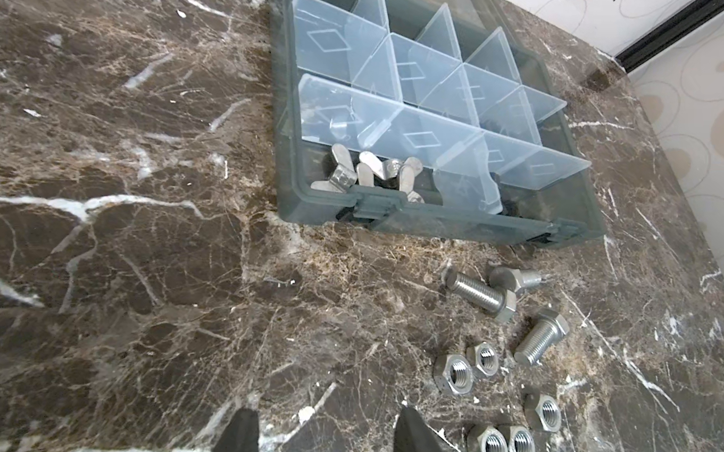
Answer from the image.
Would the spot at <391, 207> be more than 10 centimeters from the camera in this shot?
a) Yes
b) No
a) Yes

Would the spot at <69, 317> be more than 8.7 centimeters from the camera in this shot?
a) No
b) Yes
b) Yes

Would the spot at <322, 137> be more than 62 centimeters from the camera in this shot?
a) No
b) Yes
a) No

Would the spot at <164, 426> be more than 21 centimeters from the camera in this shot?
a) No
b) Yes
a) No

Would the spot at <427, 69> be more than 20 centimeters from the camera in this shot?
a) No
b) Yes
b) Yes

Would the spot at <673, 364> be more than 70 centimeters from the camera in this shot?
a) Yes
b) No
b) No

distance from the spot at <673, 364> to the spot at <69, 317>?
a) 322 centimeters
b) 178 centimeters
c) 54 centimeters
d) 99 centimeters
c) 54 centimeters

